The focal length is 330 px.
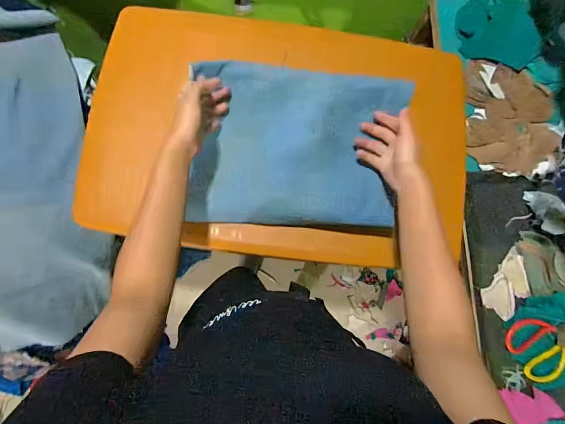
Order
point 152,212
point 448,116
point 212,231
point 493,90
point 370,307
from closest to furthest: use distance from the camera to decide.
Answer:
point 152,212 → point 212,231 → point 448,116 → point 493,90 → point 370,307

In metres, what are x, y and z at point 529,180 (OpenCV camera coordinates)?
(0.571, -0.073, 0.786)

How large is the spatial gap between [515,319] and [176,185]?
754mm

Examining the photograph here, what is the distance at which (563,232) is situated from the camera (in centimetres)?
71.8

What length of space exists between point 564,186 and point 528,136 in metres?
0.281

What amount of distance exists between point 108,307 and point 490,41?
104.1 cm

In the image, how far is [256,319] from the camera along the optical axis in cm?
57.5

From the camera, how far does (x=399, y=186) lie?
47.8 centimetres

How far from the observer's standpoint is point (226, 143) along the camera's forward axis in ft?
1.888

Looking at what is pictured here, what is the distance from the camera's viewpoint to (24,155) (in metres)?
0.657

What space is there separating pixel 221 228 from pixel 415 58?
55.3 cm

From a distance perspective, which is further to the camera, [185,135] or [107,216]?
[107,216]

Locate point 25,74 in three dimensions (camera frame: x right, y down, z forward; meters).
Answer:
(-0.546, -0.292, 0.674)

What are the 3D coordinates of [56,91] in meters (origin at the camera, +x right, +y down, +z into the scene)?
(-0.509, -0.271, 0.720)

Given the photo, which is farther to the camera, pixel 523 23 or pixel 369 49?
pixel 523 23

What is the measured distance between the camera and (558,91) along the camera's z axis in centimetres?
91.6

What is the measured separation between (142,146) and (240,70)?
0.919 feet

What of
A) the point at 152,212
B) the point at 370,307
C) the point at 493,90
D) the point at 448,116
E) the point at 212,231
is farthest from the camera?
the point at 370,307

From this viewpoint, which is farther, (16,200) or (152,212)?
(16,200)

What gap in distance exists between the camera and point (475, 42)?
87.4cm

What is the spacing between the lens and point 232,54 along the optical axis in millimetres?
741

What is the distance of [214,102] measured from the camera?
1.737ft

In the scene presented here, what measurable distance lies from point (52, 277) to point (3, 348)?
22.9cm
